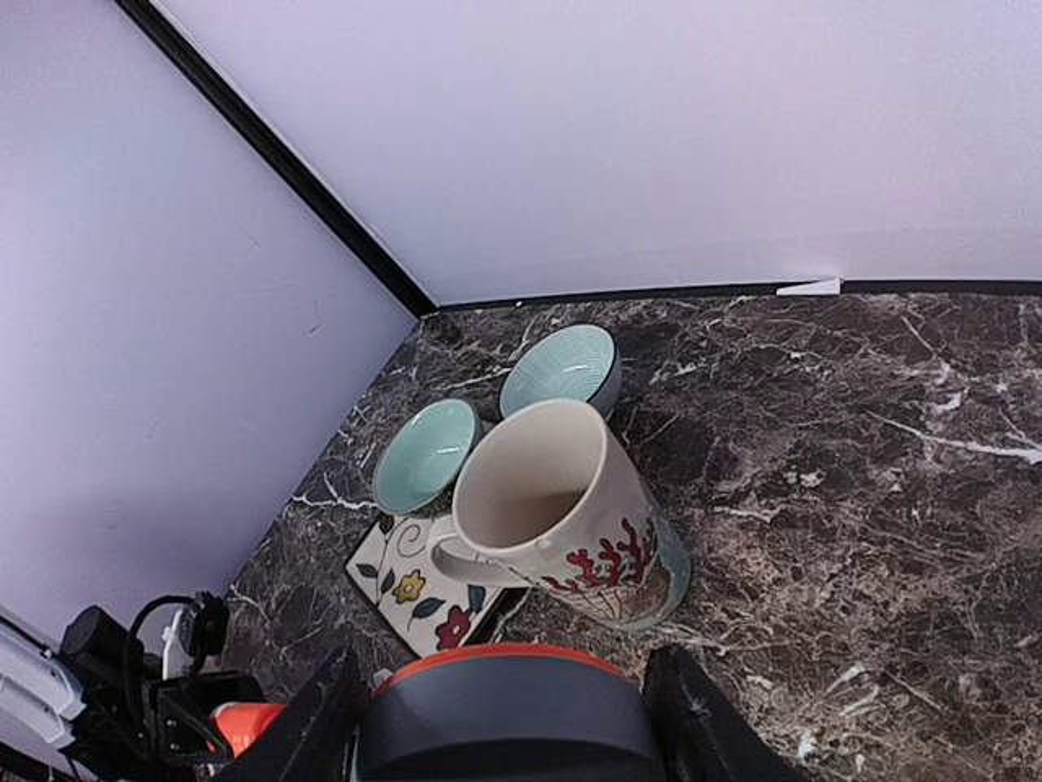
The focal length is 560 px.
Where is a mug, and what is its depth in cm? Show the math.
Position in the image: (526, 500)
Edge pixels: (461, 473), (678, 539)
Apparent span = √((678 − 461)² + (539 − 473)²) = 227 px
Real span ≈ 13.1 cm
Distance from the camera = focal length × real span / apparent span = 560 × 13.1 / 227 = 32.3 cm
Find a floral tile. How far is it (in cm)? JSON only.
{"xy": [435, 611], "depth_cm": 43.0}
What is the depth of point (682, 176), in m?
0.439
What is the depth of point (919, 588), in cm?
23.0
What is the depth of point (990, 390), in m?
0.260
